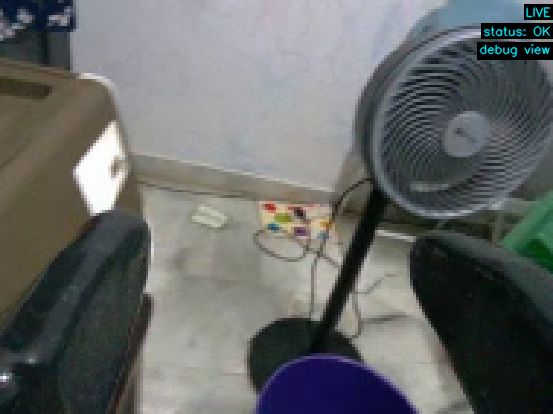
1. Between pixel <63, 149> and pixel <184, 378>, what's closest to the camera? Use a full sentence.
When pixel <63, 149> and pixel <184, 378> are compared by distance to the camera, the closer is pixel <63, 149>.
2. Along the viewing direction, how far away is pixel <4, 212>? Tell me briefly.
The camera sees pixel <4, 212> at a depth of 8.3 in.
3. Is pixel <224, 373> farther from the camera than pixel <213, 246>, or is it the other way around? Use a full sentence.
From the camera's viewpoint, the farther of pixel <224, 373> and pixel <213, 246> is pixel <213, 246>.
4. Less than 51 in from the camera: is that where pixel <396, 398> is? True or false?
True
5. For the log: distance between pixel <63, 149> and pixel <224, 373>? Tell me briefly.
Pixel <63, 149> and pixel <224, 373> are 30.6 in apart.
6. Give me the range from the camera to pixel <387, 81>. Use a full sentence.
In this image, the depth of pixel <387, 81> is roughly 21.6 in.
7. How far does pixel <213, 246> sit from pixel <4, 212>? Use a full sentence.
A straight line from pixel <4, 212> to pixel <213, 246> would be 41.8 in long.
